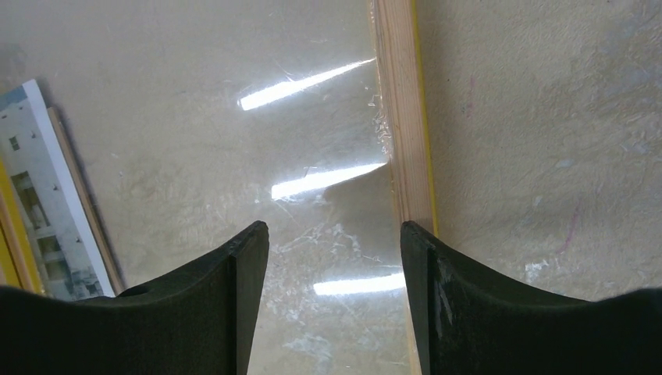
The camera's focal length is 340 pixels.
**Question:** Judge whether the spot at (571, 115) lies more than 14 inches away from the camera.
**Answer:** no

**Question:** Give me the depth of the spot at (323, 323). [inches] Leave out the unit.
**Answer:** 8.0

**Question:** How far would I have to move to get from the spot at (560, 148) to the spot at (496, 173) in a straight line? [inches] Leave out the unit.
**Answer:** 1.1

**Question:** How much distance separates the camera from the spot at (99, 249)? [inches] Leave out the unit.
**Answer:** 9.7

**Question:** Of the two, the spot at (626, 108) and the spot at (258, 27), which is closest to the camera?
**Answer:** spot at (626, 108)

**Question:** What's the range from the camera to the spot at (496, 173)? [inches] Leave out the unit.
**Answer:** 6.1

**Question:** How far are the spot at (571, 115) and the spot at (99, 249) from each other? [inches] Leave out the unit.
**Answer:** 11.9

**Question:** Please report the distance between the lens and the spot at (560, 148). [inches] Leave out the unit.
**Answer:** 5.7

